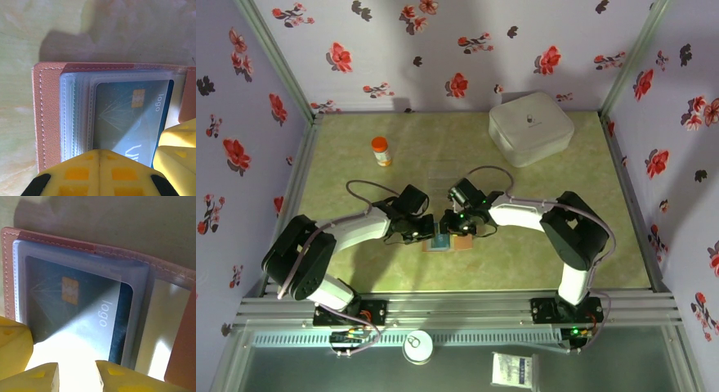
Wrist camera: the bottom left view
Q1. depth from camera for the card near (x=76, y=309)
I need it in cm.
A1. Approximately 9.5cm

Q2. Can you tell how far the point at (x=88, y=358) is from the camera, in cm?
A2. Approximately 10.2cm

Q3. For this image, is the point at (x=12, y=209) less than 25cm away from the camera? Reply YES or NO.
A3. YES

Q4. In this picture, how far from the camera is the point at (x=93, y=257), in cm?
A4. Approximately 9.0cm

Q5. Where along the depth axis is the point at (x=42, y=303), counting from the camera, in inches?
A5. Approximately 4.2in

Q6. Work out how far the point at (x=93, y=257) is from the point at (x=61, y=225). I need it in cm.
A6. Approximately 2.9cm

